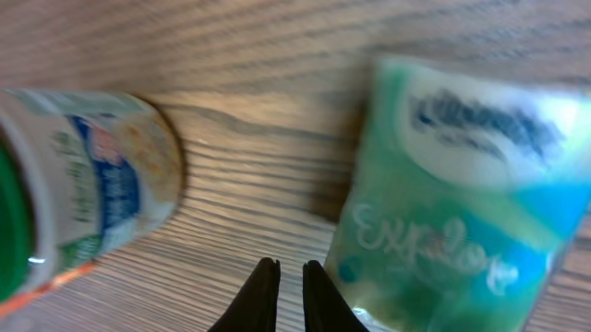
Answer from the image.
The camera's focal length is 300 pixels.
Would moving the green cap at column 15, row 227 a bit to the left, as the camera sees it, bring it sideways closer to the pale teal soft plastic packet at column 466, row 204?
no
Is the pale teal soft plastic packet at column 466, row 204 the wrong answer to 'which is more to the left in this image, the pale teal soft plastic packet at column 466, row 204 or the green cap at column 15, row 227?'
yes
